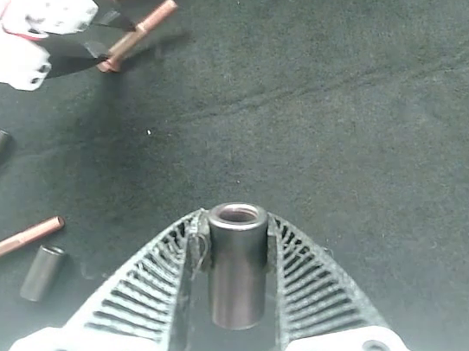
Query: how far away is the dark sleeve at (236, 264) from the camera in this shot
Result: 4.9 in
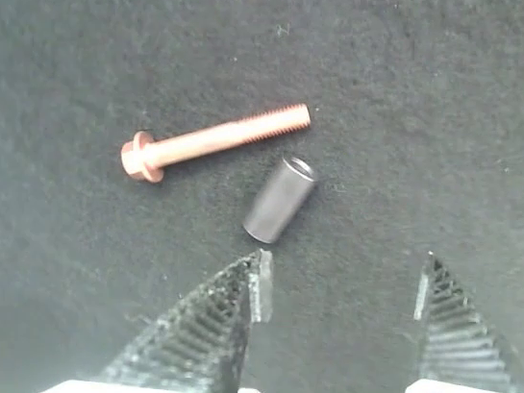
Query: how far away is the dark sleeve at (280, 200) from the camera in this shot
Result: 6.7 in
